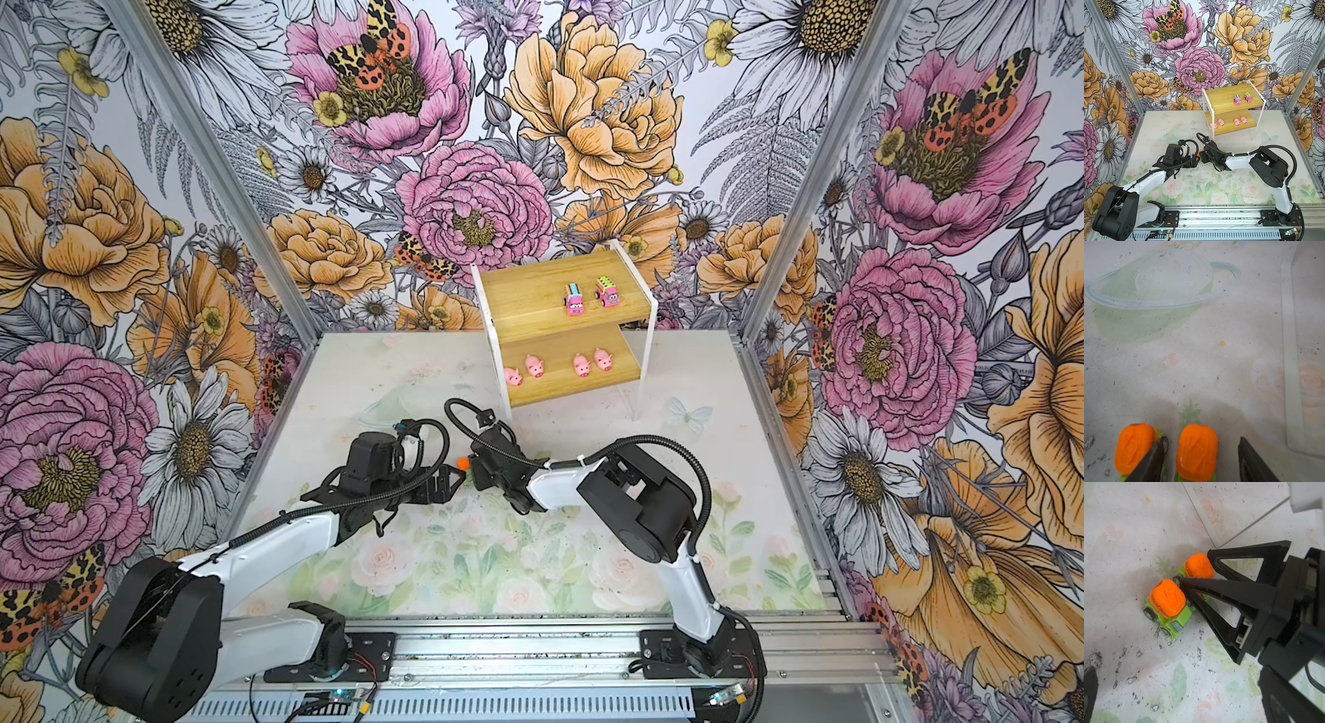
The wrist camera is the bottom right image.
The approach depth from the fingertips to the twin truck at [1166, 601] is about 5.5 cm.
